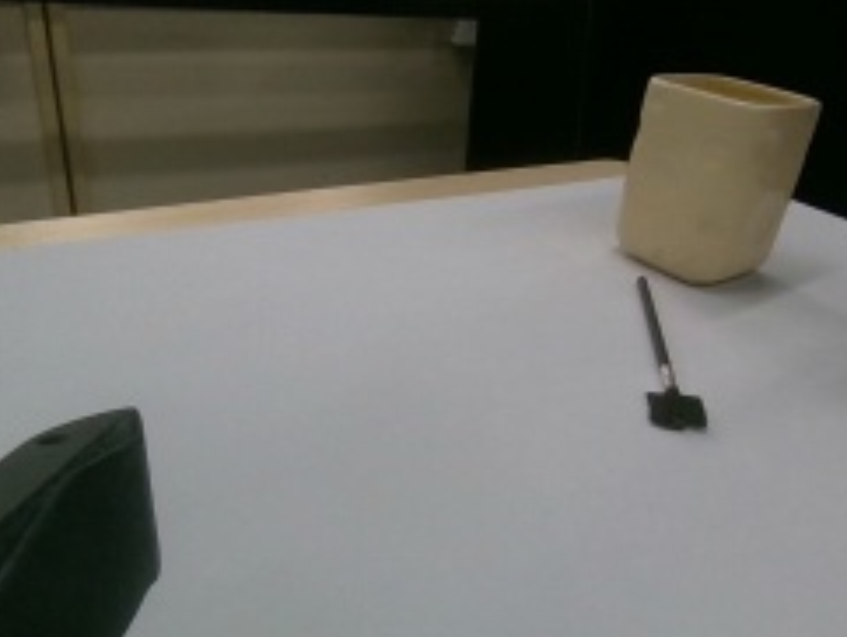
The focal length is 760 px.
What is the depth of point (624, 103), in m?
1.443
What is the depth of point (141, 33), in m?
1.364
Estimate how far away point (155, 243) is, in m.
0.437
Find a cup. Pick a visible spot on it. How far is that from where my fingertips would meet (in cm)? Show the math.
Where the fingertips would meet: at (503, 437), depth ≈ 11.4 cm
Cup: at (722, 138), depth ≈ 42.2 cm
Forward = object depth − fingertip depth = 42.2 − 11.4 = 30.8 cm
Right of the fingertips ≈ 14.9 cm
Down from the fingertips ≈ -14.6 cm
Total distance = √(forward² + right² + down²) = √(30.8² + 14.9² + (-14.6)²) = 37.2 cm
